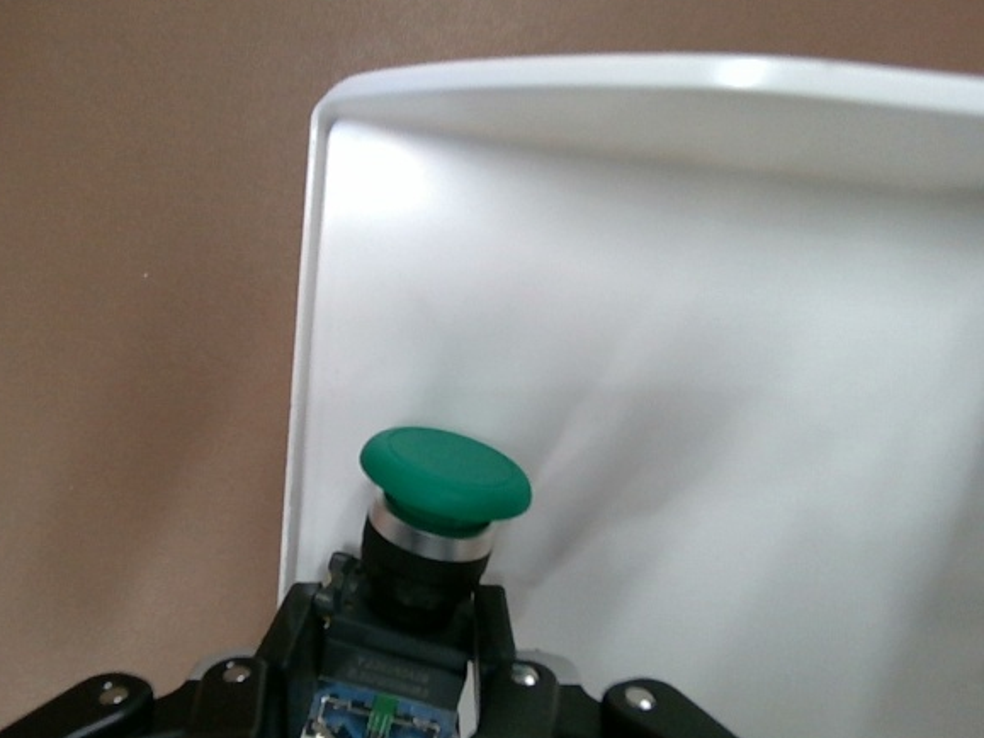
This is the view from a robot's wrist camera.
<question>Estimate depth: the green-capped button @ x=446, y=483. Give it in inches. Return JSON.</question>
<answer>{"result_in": 5}</answer>
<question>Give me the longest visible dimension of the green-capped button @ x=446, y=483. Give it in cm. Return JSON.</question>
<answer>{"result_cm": 4}</answer>
